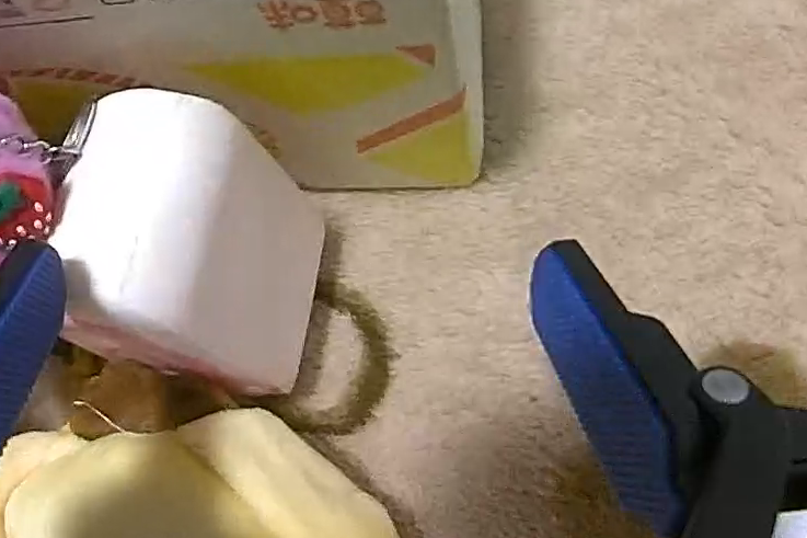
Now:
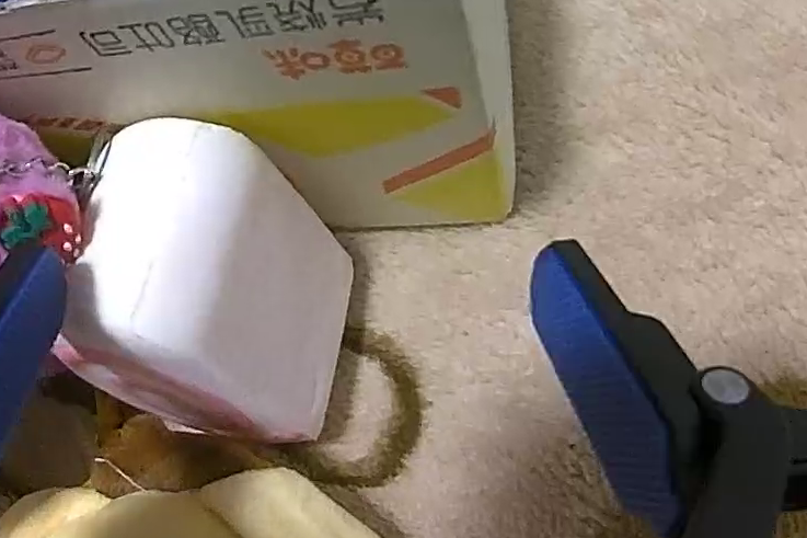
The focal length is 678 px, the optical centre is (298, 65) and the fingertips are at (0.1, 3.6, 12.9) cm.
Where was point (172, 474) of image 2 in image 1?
[150, 415]
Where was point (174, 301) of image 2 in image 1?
[160, 274]
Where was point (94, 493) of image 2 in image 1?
[73, 436]
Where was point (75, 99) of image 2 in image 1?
[73, 48]
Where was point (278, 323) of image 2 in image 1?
[256, 286]
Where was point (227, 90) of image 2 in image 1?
[219, 41]
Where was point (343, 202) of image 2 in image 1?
[318, 161]
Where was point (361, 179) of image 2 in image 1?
[337, 138]
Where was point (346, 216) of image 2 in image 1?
[320, 176]
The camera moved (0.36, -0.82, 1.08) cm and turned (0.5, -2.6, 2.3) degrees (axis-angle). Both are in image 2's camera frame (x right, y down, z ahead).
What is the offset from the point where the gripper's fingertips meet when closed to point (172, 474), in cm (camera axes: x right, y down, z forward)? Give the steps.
Same point in image 1: (150, 415)
Lens distortion: too large to triangulate
Estimated depth ≈ 13.3 cm
Right of the camera ≈ -2.9 cm
Down from the camera ≈ 9.4 cm
From the fingertips = (right, down, depth) − fingertips = (-2.9, 9.4, 13.3) − (0.1, 3.6, 12.9) = (-3.0, 5.8, 0.4) cm
Between the fingers? no
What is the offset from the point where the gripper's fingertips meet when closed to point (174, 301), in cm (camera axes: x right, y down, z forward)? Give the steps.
Same point in image 1: (160, 274)
Lens distortion: too large to triangulate
Estimated depth ≈ 11.8 cm
Right of the camera ≈ -2.3 cm
Down from the camera ≈ 4.3 cm
From the fingertips = (right, down, depth) − fingertips = (-2.3, 4.3, 11.8) − (0.1, 3.6, 12.9) = (-2.4, 0.7, -1.1) cm
Between the fingers? maybe
